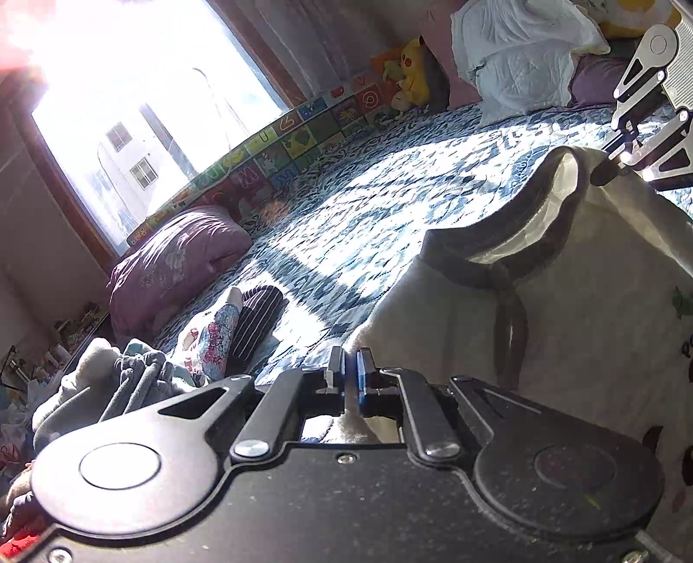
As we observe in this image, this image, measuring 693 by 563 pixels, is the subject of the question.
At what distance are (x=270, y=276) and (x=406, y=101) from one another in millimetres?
1453

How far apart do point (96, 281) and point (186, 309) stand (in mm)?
1003

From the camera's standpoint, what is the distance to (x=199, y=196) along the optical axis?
1.585 metres

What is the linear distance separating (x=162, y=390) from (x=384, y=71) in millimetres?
1981

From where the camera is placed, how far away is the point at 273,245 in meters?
1.085

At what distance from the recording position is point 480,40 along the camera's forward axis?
2.550ft

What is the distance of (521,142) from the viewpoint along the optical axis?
0.606 metres

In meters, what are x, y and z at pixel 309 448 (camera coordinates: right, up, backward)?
(-0.008, -0.036, -0.063)

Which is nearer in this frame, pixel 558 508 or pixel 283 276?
pixel 558 508

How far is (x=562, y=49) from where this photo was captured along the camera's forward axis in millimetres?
565

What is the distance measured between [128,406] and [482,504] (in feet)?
1.215

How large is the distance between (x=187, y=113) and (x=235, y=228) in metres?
0.862

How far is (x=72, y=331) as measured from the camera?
1.381 metres

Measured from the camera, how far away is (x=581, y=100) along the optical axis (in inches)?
22.67

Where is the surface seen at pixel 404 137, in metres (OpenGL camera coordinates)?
(0.248, 0.647, -1.354)

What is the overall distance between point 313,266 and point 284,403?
24.85 inches

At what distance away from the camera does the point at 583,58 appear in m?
0.526

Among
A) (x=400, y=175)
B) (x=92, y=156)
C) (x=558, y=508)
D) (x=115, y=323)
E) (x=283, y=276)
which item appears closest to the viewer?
(x=558, y=508)

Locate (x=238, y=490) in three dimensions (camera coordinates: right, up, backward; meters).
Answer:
(-0.021, -0.039, -0.048)

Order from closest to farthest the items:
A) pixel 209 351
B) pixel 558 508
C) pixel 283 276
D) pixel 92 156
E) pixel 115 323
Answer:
1. pixel 558 508
2. pixel 209 351
3. pixel 283 276
4. pixel 115 323
5. pixel 92 156

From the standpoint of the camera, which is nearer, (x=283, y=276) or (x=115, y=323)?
(x=283, y=276)

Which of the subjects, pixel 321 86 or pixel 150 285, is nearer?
pixel 150 285

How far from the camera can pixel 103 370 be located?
342mm
